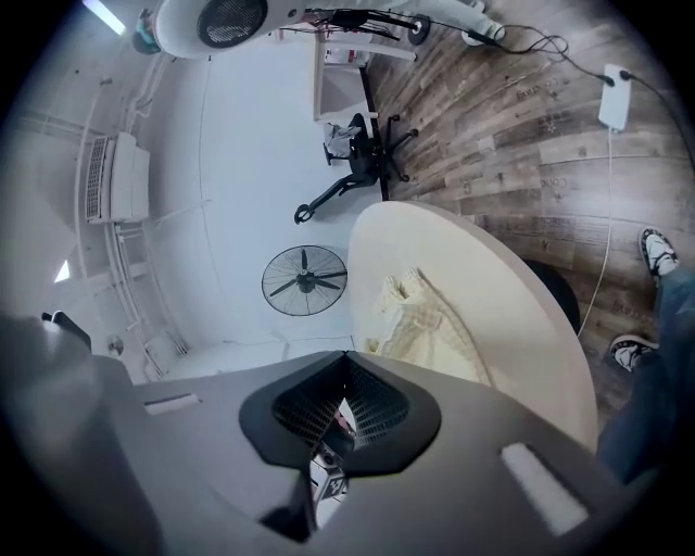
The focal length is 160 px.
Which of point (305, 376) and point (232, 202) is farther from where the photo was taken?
point (232, 202)

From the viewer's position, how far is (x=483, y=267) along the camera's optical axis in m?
0.099

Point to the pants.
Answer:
[424, 320]

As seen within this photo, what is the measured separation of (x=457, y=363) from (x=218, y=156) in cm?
241.5

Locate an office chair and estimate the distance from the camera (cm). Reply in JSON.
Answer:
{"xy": [364, 147], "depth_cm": 105.5}

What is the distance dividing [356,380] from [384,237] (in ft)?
0.767

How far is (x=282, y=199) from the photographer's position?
158.3 cm

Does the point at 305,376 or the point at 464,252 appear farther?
the point at 464,252

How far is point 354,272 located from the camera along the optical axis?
2.042 feet

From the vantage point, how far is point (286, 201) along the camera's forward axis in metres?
1.594

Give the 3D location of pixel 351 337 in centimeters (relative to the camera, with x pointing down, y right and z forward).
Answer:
(76.2, 3.4, 187.4)

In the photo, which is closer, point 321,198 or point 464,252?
point 464,252

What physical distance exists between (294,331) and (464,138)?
235.8cm

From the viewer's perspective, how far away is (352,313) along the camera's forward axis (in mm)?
894

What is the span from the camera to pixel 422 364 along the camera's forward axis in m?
0.157

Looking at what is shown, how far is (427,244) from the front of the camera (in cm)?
16.3

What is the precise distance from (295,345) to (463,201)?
2.086 meters

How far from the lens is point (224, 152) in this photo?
133.0 centimetres

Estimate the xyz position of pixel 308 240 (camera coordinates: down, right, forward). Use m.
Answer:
(-0.352, -0.425, 1.725)
